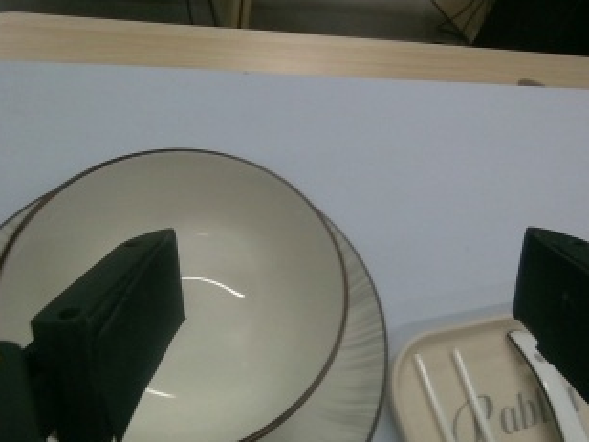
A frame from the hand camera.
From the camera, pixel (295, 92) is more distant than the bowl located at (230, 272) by 11.8 cm.
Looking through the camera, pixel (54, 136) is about 26.0 cm away.
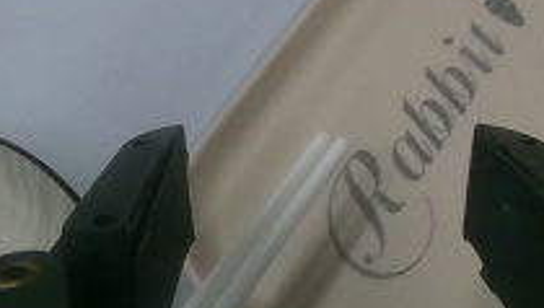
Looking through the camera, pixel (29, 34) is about 21.0 cm away.
